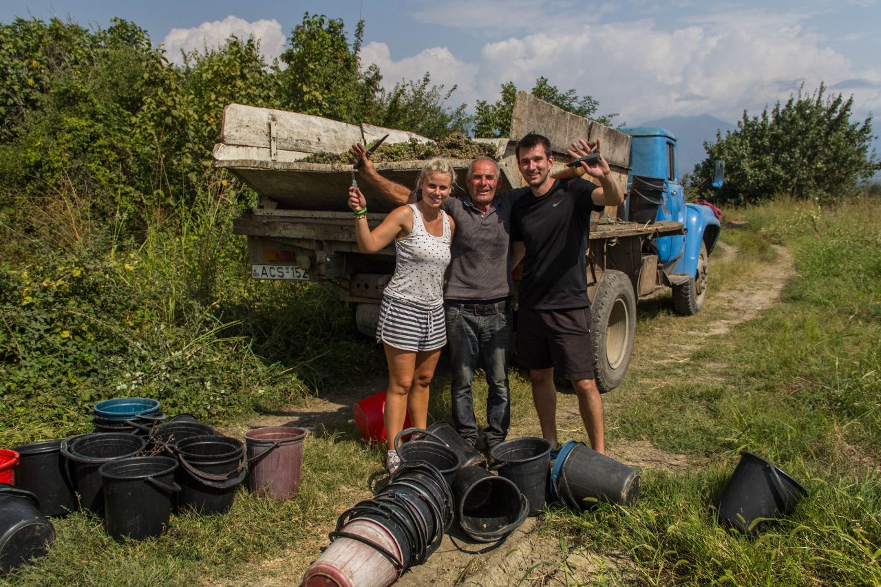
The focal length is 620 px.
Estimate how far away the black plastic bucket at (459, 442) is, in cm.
341.4
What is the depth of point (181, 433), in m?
3.408
